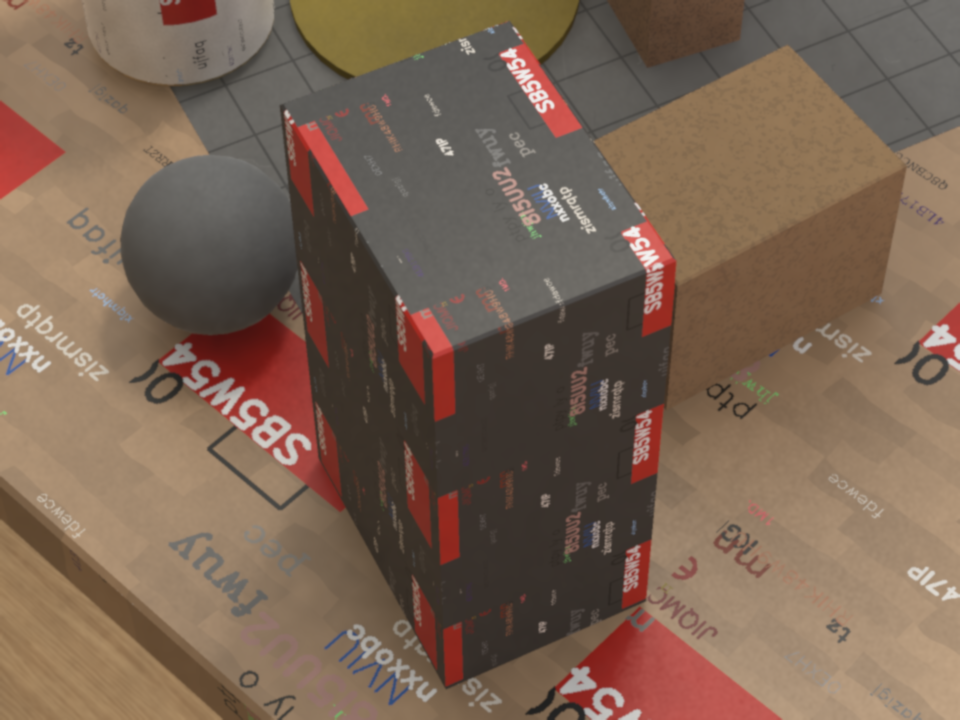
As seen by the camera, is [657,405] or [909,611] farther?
[909,611]

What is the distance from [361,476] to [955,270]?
8.69 inches

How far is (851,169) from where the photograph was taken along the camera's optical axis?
0.747 metres

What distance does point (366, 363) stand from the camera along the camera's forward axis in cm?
65.1

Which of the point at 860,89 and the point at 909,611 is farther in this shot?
the point at 860,89

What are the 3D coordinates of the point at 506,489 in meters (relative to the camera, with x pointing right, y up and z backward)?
(0.007, -0.034, -0.646)

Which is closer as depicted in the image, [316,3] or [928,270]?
[928,270]

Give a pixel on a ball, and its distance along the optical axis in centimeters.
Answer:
[209, 244], 75.0 centimeters

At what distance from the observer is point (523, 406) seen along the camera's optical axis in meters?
0.619

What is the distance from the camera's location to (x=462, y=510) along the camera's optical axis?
0.643 metres

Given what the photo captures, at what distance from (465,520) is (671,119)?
6.80 inches

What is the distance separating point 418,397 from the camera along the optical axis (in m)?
0.612

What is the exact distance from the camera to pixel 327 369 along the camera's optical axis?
0.701 meters

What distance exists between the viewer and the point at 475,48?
0.643m

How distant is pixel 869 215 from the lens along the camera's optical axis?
2.484 ft

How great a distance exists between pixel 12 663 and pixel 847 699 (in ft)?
3.731

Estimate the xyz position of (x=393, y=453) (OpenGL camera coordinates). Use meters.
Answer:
(-0.023, -0.025, -0.662)

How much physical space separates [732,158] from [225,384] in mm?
175
